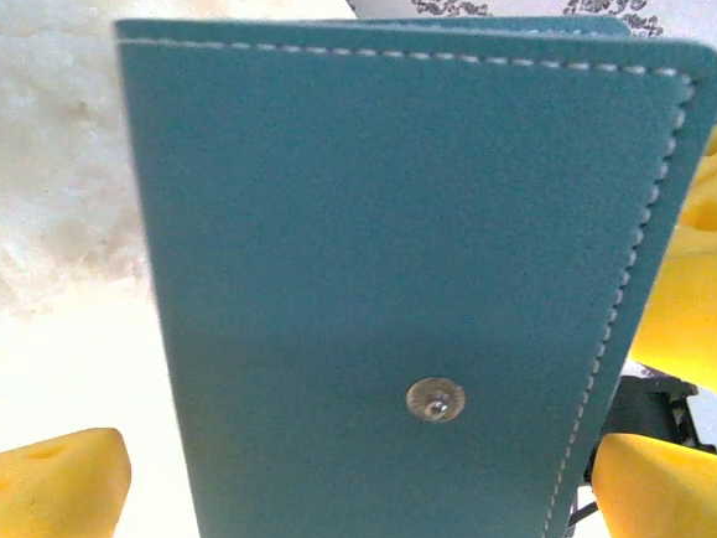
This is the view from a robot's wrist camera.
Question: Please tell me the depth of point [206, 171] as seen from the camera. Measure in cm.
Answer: approx. 6.4cm

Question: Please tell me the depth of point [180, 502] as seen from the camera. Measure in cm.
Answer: approx. 23.1cm

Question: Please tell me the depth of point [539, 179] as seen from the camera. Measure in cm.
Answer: approx. 6.1cm

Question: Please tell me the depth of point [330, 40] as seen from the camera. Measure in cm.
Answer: approx. 5.6cm

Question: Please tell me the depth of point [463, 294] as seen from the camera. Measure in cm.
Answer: approx. 6.9cm

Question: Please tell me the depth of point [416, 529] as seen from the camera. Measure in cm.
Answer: approx. 9.3cm

